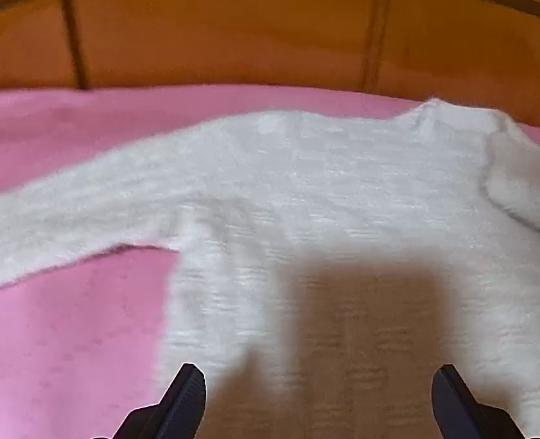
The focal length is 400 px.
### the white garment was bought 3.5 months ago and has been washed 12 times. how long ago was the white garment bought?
it was bought 3.5 months ago.

### what depth is the spot at (127, 283) at
Give it in centimetres.
About 22.5 cm.

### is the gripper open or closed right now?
it's open

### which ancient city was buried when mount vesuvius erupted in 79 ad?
pompeii was buried by the eruption, along with nearby herculaneum.

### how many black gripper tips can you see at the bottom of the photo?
there are two black gripper tips.

### In this picture, how far from the camera is the spot at (416, 98) in centimetres?
About 45.2 cm.

### Depth order question: does the white knitted sweater near (333, 241) come after the spot at (316, 28) going away from the camera? Yes or no?
No.

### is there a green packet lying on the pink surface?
no, there isn't

